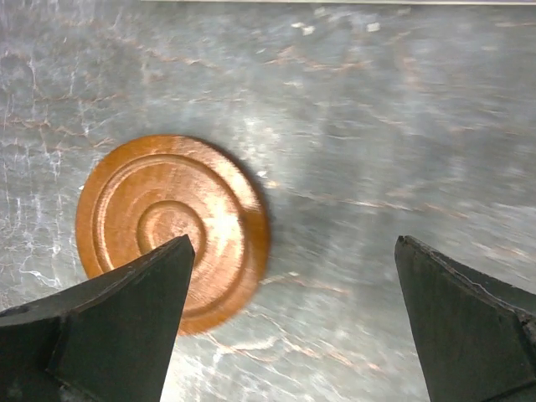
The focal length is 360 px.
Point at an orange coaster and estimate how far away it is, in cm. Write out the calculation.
Location: (168, 190)
Opposite edges: (91, 174), (259, 279)
Apparent span = √((259 − 91)² + (279 − 174)²) = 198 px
Physical span ≈ 10.8 cm
Distance from the camera = focal length × physical span ÷ apparent span = 360 × 10.8 ÷ 198 = 19.6 cm
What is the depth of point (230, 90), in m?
0.187
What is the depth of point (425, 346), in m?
0.117
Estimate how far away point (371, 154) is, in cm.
18.1
